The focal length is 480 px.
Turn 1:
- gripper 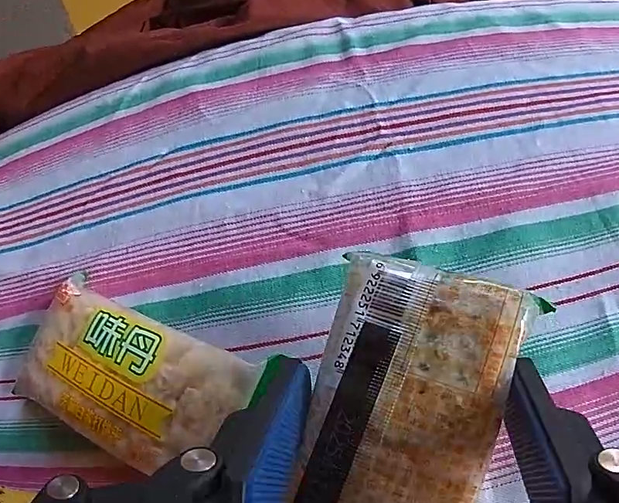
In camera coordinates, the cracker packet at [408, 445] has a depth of 100 mm.
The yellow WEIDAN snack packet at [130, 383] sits 146 mm from the camera.
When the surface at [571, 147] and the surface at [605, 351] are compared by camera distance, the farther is the surface at [571, 147].
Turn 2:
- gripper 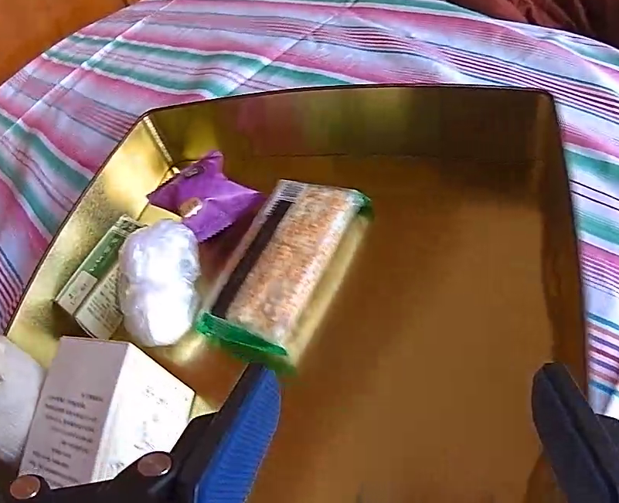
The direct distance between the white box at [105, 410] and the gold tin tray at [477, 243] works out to 195 mm.
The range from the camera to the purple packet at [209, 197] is 278 mm.
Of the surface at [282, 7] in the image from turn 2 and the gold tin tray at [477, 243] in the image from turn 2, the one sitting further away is the surface at [282, 7] in the image from turn 2.
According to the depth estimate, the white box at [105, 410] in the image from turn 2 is 171 mm from the camera.
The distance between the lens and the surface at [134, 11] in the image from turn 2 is 652 mm.
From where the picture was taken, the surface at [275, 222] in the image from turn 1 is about 190 mm away.
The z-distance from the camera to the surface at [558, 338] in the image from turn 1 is 141 mm.
